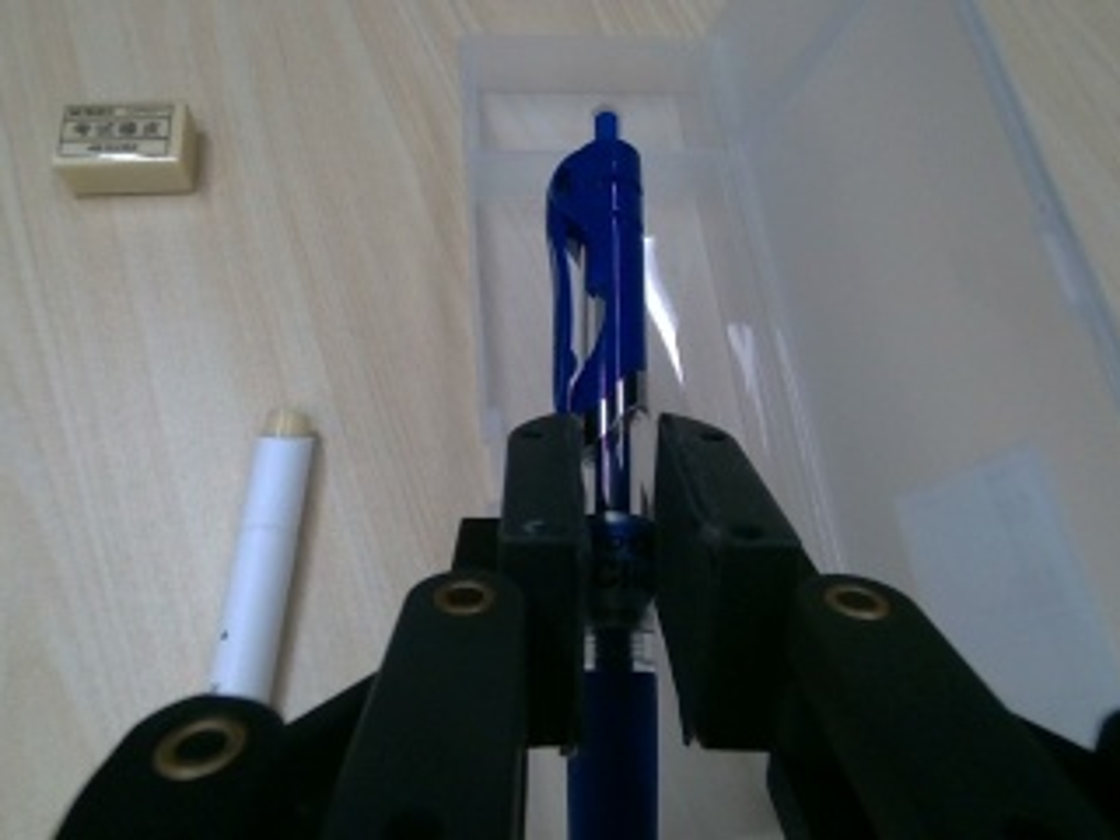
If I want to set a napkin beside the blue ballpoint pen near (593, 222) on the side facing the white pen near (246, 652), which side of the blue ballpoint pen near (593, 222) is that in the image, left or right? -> Left.
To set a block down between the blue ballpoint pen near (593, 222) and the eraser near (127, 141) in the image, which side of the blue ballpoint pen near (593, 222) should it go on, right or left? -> Left.
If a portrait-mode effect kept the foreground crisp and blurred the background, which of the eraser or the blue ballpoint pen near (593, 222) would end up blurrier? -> The eraser.
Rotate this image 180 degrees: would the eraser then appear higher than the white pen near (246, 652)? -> No.
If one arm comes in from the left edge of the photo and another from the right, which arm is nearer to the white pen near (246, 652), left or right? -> Left.
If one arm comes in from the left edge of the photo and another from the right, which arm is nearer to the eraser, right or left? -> Left.
